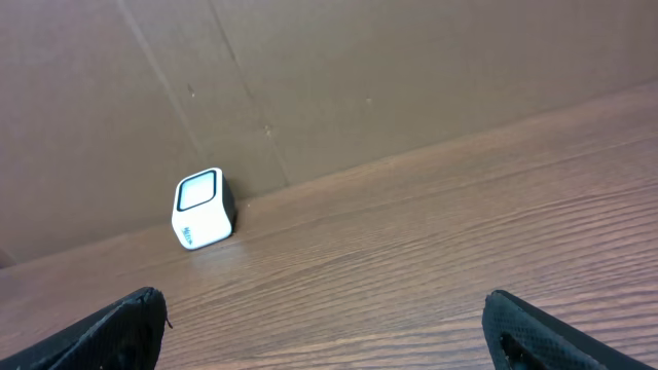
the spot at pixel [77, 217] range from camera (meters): 0.748
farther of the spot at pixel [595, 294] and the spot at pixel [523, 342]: spot at pixel [595, 294]
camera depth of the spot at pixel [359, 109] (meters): 0.591
